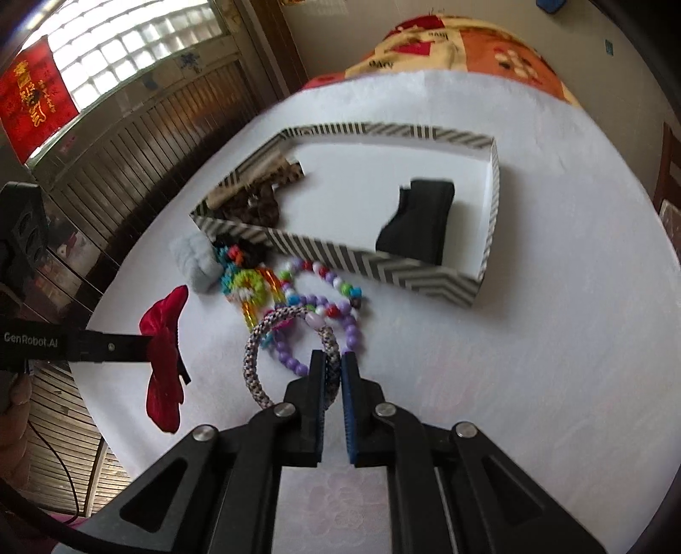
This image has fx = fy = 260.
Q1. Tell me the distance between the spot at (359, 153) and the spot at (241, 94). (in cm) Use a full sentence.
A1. As the crow flies, the spot at (359, 153) to the spot at (241, 94) is 56.0 cm.

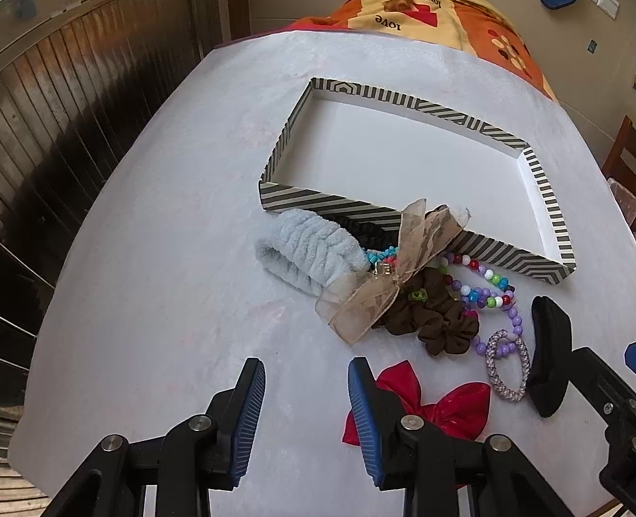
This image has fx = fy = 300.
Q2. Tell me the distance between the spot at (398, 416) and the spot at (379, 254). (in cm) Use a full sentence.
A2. As the crow flies, the spot at (398, 416) to the spot at (379, 254) is 16.5 cm.

